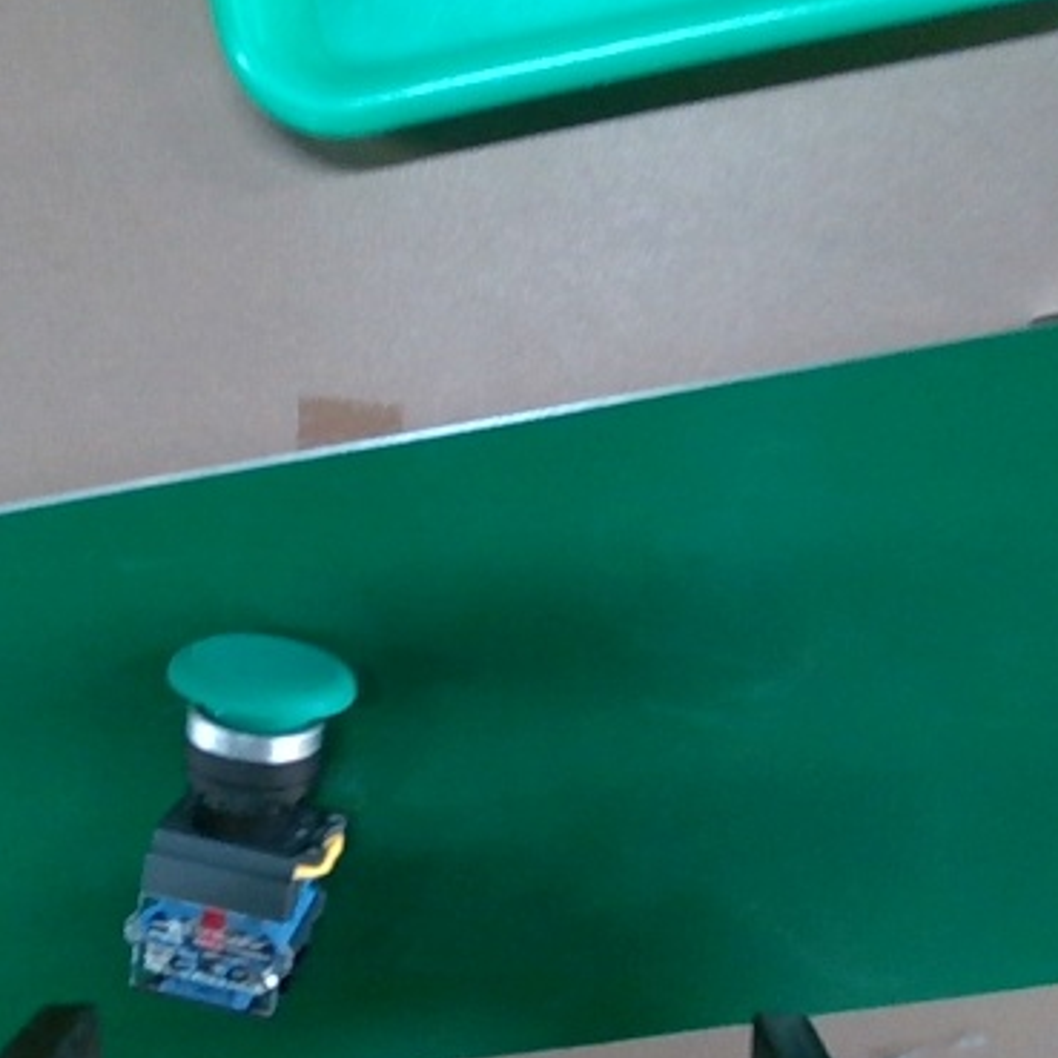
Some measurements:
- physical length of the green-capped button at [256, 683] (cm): 4.0
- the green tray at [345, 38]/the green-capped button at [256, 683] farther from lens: green tray
